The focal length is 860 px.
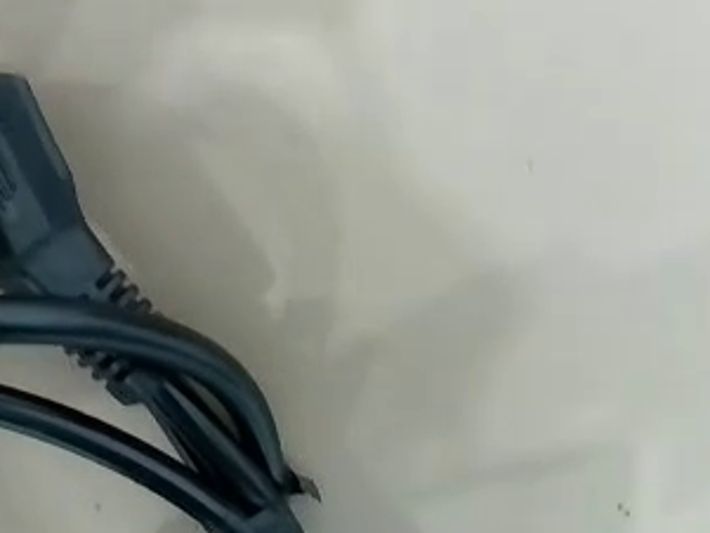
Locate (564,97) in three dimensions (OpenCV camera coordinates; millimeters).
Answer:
(36, -29, 142)

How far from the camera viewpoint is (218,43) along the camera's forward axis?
13.2 cm

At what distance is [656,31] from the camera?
14.1 centimetres

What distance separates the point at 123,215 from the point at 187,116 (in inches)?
0.76

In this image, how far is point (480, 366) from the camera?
0.502ft

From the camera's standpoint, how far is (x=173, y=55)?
13.2cm

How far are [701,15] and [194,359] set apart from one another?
0.106 m

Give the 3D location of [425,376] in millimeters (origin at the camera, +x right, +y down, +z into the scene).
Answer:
(13, 20, 152)

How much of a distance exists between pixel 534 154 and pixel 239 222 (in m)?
0.051

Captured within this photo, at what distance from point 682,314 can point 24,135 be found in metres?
0.121

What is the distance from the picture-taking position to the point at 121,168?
13.5 centimetres

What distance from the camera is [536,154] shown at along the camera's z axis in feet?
0.474

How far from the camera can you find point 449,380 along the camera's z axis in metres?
0.153

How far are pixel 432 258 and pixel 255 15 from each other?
0.051 metres

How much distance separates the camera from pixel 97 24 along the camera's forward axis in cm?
12.9

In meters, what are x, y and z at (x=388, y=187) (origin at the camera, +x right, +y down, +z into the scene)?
(0.005, -0.013, 0.142)

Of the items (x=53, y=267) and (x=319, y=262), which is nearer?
(x=53, y=267)

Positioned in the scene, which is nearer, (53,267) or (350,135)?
(53,267)

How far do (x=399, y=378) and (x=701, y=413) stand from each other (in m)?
0.065

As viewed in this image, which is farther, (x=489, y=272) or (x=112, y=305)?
(x=489, y=272)

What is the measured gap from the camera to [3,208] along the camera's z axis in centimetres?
11.0
